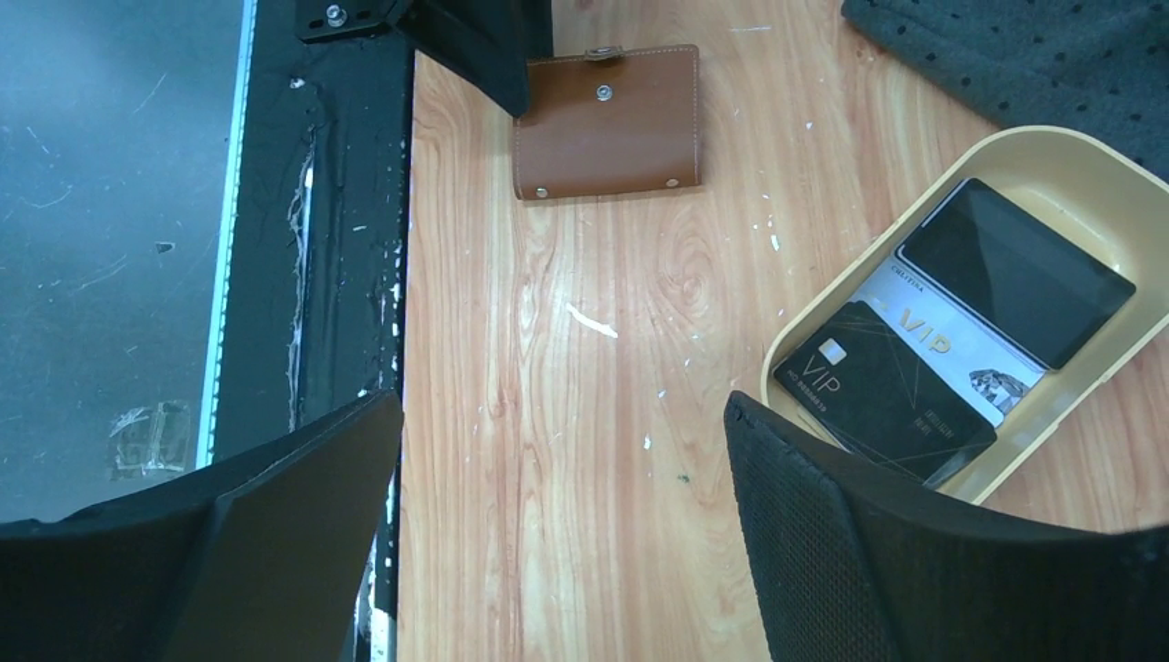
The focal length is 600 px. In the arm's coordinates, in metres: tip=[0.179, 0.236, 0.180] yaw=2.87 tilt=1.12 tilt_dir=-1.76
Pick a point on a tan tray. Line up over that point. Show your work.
Tan tray: at (1049, 166)
Going straight down, the gripper lands at: (618, 441)
Gap right in the picture ≈ 0.206 m
Gap up in the picture ≈ 0.124 m
Picture right, in the arm's axes = (cos(yaw), sin(yaw)) = (cos(2.87), sin(2.87)) = (-0.963, 0.268)
Picture up, in the arm's axes = (-sin(yaw), cos(yaw)) = (-0.268, -0.963)
Move = gap right × picture right + gap up × picture up = 0.206 × (-0.963, 0.268) + 0.124 × (-0.268, -0.963) = (-0.232, -0.064) m
Goal = tip + move = (0.179, 0.236) + (-0.232, -0.064) = (-0.053, 0.172) m
Length of the move = √((-0.232)² + (-0.064)²) = 0.241 m
Lined up before moving (within 0.02 m)? 0.241 ≥ 0.02, so no
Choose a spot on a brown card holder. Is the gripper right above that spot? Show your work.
Brown card holder: at (607, 131)
Going straight down, the gripper lands at: (618, 441)
Gap right in the picture ≈ -0.002 m
Gap up in the picture ≈ 0.165 m
Picture right, in the arm's axes = (cos(yaw), sin(yaw)) = (cos(2.87), sin(2.87)) = (-0.963, 0.268)
Picture up, in the arm's axes = (-sin(yaw), cos(yaw)) = (-0.268, -0.963)
Move = gap right × picture right + gap up × picture up = -0.002 × (-0.963, 0.268) + 0.165 × (-0.268, -0.963) = (-0.042, -0.159) m
Goal = tip + move = (0.179, 0.236) + (-0.042, -0.159) = (0.137, 0.077) m
Length of the move = √((-0.042)² + (-0.159)²) = 0.164 m
Lined up (within 0.02 m)? 0.164 ≥ 0.02, so no
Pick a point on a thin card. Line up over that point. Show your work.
Thin card: at (987, 373)
Going straight down, the gripper lands at: (618, 441)
Gap right in the picture ≈ 0.173 m
Gap up in the picture ≈ 0.030 m
Picture right, in the arm's axes = (cos(yaw), sin(yaw)) = (cos(2.87), sin(2.87)) = (-0.963, 0.268)
Picture up, in the arm's axes = (-sin(yaw), cos(yaw)) = (-0.268, -0.963)
Move = gap right × picture right + gap up × picture up = 0.173 × (-0.963, 0.268) + 0.030 × (-0.268, -0.963) = (-0.175, 0.017) m
Goal = tip + move = (0.179, 0.236) + (-0.175, 0.017) = (0.004, 0.253) m
Length of the move = √((-0.175)² + 0.017²) = 0.176 m
Lined up before moving (within 0.02 m)? 0.176 ≥ 0.02, so no
